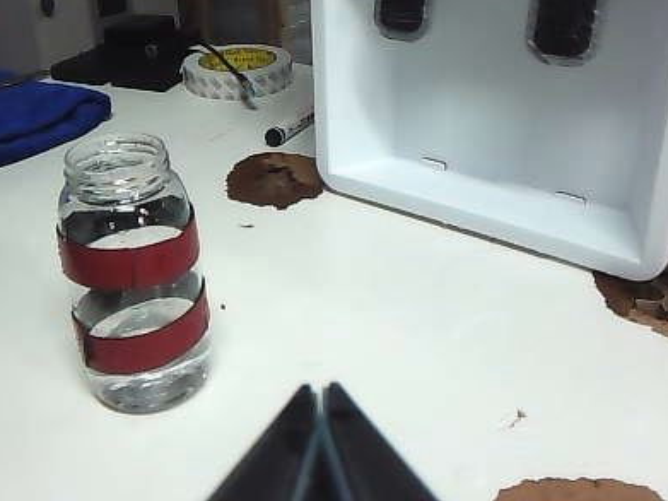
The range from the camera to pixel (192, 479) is 35.2 cm.
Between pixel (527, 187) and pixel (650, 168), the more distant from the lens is pixel (527, 187).
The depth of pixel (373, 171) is 58.3 cm.
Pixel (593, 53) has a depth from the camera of 43.1 cm.
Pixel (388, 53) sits 55.4 cm from the camera.
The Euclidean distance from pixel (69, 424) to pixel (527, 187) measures 33.7 cm.
